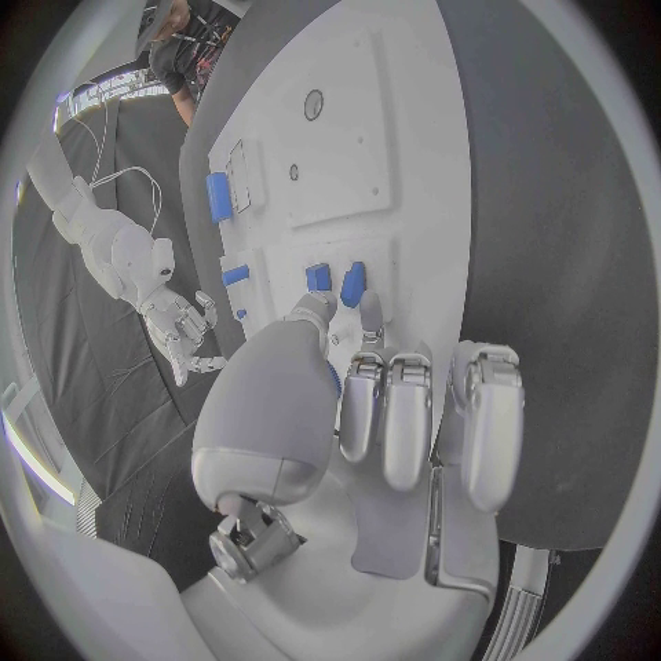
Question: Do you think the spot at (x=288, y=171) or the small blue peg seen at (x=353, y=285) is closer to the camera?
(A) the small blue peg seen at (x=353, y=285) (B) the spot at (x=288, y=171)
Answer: (A)

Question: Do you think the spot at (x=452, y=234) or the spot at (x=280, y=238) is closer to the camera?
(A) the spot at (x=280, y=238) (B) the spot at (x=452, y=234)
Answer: (B)

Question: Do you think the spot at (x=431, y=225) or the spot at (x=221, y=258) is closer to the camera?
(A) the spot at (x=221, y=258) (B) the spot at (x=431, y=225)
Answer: (B)

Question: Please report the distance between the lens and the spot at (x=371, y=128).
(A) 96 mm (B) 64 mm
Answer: (A)

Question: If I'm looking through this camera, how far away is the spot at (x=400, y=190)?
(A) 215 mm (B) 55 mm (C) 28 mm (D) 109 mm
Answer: (D)

